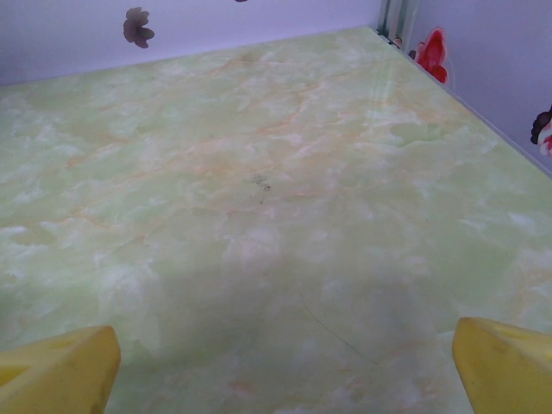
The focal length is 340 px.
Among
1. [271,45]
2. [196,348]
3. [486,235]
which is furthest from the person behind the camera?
[271,45]

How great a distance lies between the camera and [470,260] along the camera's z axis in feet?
0.604

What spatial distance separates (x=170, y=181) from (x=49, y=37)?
26.5 cm

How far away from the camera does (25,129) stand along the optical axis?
28.9 centimetres

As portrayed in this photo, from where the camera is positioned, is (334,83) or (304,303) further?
(334,83)

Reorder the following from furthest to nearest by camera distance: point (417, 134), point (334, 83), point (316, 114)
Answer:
point (334, 83) → point (316, 114) → point (417, 134)

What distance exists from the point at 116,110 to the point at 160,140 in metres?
0.069

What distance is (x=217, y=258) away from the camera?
19.3 cm

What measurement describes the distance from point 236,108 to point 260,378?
0.221 metres

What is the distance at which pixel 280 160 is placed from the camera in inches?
9.70

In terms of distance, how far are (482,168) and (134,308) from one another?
0.238 m

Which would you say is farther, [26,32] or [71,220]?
[26,32]

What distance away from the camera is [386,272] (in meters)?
0.182

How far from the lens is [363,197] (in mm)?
219

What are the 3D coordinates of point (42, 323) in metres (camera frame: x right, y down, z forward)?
(-0.121, 0.060, 0.170)

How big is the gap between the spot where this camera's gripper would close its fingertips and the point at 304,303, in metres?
0.081

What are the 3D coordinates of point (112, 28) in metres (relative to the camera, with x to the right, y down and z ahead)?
(-0.183, -0.198, 0.367)

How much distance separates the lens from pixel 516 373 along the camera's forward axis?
6.9 cm

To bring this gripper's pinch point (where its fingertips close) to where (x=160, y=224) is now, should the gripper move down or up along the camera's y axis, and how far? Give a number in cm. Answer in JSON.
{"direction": "up", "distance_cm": 2.6}

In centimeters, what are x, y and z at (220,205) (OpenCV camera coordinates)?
(-3.8, -0.1, 21.9)

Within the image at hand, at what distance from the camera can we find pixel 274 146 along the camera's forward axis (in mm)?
258

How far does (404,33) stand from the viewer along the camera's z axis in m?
0.426

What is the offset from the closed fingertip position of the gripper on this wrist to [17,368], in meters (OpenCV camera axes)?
(-0.057, -0.002, -0.022)

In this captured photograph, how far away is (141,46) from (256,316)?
35.8 cm

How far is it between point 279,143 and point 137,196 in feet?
0.362

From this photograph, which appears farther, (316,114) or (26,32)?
(26,32)

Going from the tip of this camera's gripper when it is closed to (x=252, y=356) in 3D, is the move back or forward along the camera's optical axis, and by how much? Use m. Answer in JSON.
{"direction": "forward", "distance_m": 0.063}
